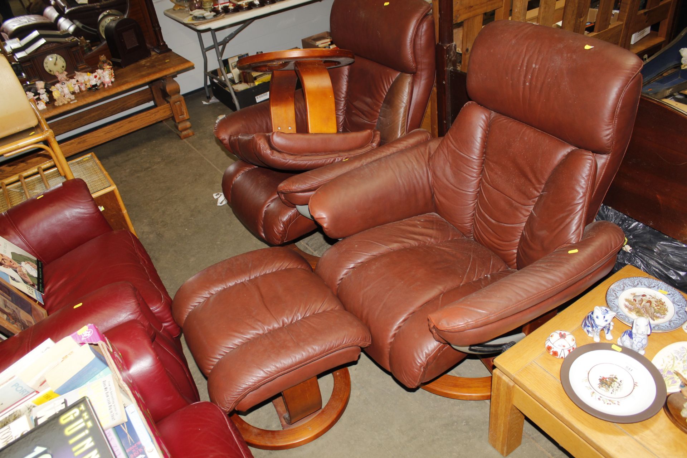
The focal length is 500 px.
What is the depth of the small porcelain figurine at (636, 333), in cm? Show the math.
Opposite edges: (643, 317), (630, 348)
Actual span ~ 8.9 cm
Span in the image = sqrt((643 - 630)**2 + (348 - 317)**2) = 34 px
Depth = focal length * actual span / span in the image = 500 * 8.9 / 34 = 130.9 cm
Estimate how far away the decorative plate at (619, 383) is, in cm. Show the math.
Opposite edges: (561, 383), (664, 383)
Actual span ~ 25.4 cm
Span in the image = 664 - 561 = 103 px
Depth = focal length * actual span / span in the image = 500 * 25.4 / 103 = 123.3 cm
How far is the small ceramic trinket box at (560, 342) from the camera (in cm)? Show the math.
Opposite edges: (545, 344), (576, 344)
Actual span ~ 8.4 cm
Span in the image = 576 - 545 = 31 px
Depth = focal length * actual span / span in the image = 500 * 8.4 / 31 = 135.5 cm
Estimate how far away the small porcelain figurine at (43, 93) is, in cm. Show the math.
Opposite edges: (40, 80), (44, 108)
Actual span ~ 17.6 cm
Span in the image = sqrt((44 - 40)**2 + (108 - 80)**2) = 28 px
Depth = focal length * actual span / span in the image = 500 * 17.6 / 28 = 314.3 cm
